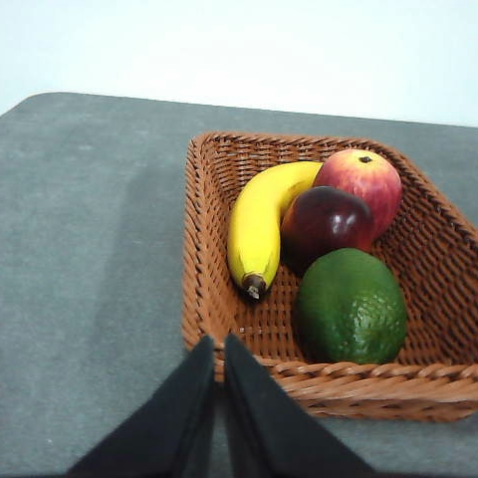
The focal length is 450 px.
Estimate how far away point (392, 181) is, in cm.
34.4
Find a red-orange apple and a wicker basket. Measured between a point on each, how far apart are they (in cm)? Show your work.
Red-orange apple: at (359, 178), depth ~ 33.7 cm
Wicker basket: at (210, 299), depth ~ 23.4 cm
Difference in the image plane ~ 13.3 cm
Depth difference = 33.7 - 23.4 = 10.3 cm
Total distance = sqrt(difference in the image plane**2 + depth difference**2) = sqrt(13.3**2 + 10.3**2) = 16.8 cm
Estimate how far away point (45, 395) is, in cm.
24.2
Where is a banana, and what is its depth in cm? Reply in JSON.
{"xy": [259, 222], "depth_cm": 31.2}
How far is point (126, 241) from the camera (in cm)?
37.1
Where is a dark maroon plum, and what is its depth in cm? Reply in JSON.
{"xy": [328, 222], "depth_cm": 29.7}
